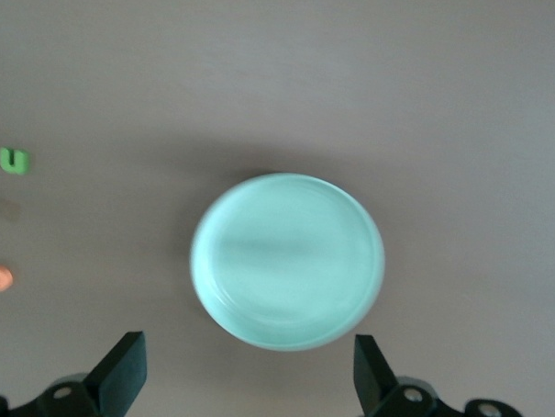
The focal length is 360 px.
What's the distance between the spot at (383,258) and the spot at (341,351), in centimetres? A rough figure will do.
13 cm
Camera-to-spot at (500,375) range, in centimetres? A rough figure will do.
44 cm
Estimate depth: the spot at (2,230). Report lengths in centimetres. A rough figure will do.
38 cm
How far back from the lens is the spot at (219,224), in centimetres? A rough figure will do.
37 cm
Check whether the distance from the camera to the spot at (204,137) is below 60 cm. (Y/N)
Y
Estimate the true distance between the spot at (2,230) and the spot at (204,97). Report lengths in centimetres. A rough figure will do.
26 cm
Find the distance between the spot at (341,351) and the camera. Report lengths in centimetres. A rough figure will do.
43 cm
